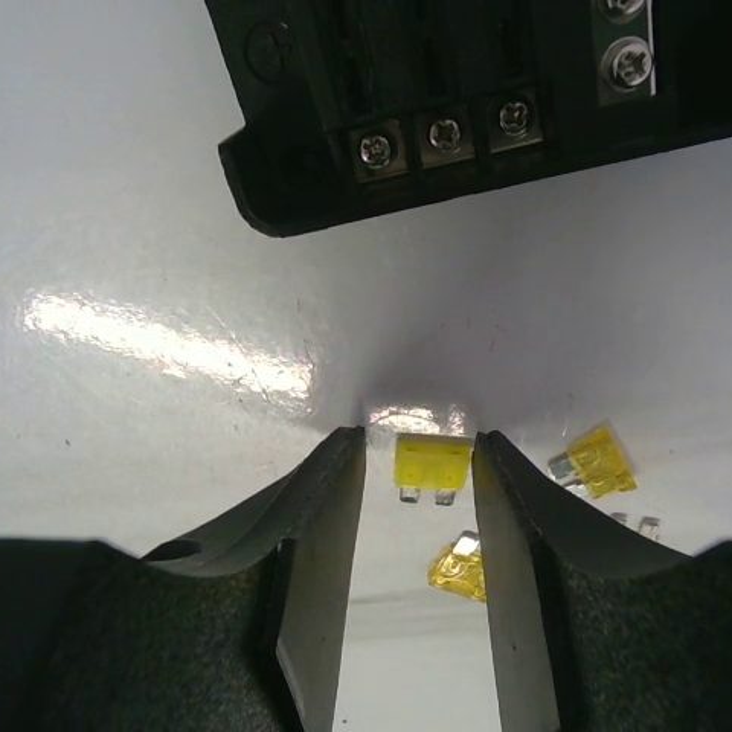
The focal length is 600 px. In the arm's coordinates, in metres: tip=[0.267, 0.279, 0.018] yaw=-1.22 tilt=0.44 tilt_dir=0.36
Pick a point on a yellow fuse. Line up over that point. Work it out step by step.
Yellow fuse: at (597, 464)
Where the gripper would land: (407, 439)
Gap right in the picture ≈ 0.049 m
Gap up in the picture ≈ -0.009 m
Picture right, in the arm's axes = (cos(yaw), sin(yaw)) = (cos(-1.22), sin(-1.22)) = (0.344, -0.939)
Picture up, in the arm's axes = (-sin(yaw), cos(yaw)) = (0.939, 0.344)
Move = gap right · picture right + gap up · picture up = 0.049 · (0.344, -0.939) + (-0.009) · (0.939, 0.344) = (0.008, -0.049) m
New position = tip + move = (0.267, 0.279) + (0.008, -0.049) = (0.275, 0.230) m
Length of the move = √(0.008² + (-0.049)²) = 0.050 m
Lined up before moving (within 0.02 m)? 0.050 ≥ 0.02, so no
